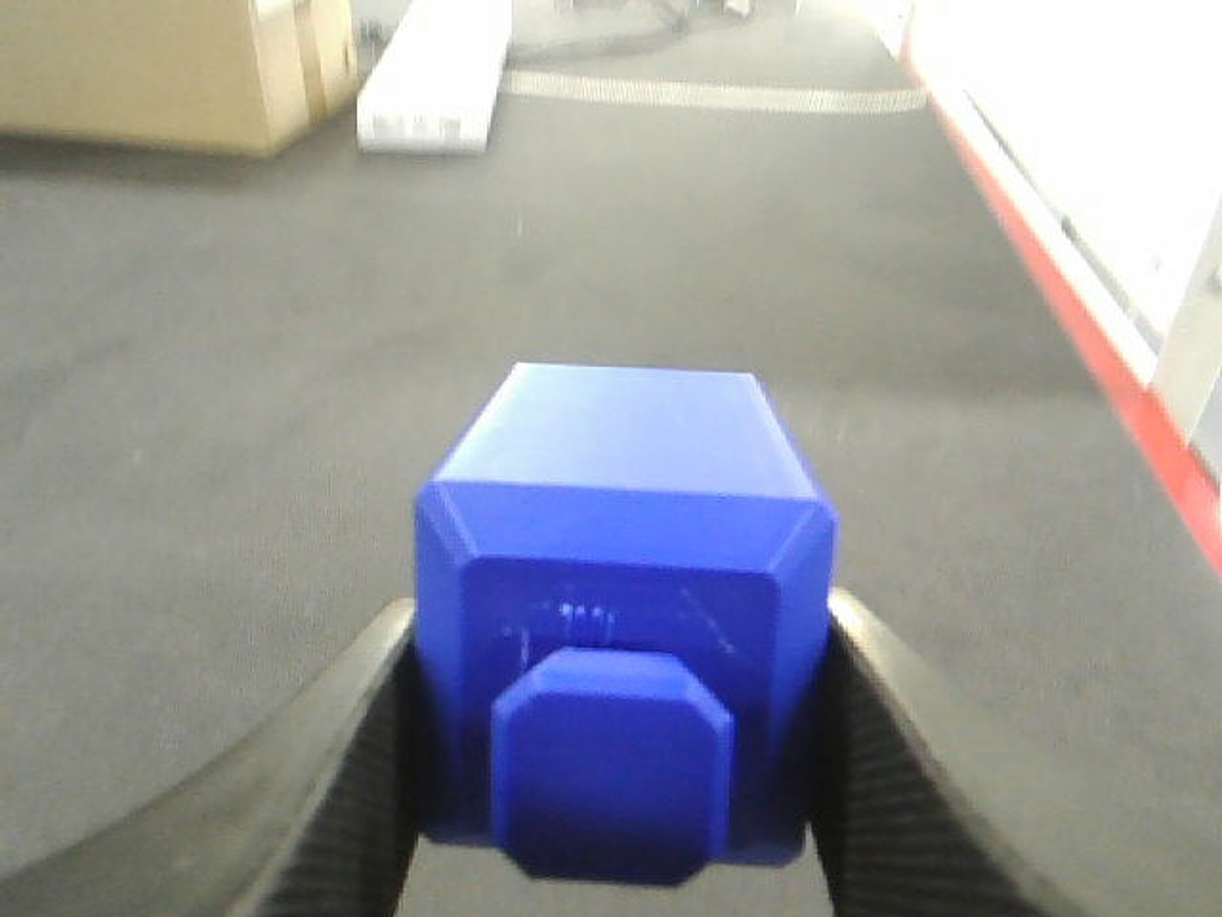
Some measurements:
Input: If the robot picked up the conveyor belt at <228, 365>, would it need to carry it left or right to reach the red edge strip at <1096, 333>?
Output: Right
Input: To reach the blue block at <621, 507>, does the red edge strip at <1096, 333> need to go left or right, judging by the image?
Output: Left
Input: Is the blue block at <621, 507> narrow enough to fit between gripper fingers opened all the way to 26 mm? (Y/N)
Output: N
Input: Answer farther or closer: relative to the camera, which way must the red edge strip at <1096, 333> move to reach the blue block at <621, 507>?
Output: Closer
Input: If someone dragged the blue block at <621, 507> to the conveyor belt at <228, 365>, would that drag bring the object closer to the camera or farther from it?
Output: Farther
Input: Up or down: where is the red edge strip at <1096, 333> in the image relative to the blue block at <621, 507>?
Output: Up
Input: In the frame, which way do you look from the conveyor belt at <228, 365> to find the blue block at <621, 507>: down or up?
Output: Down
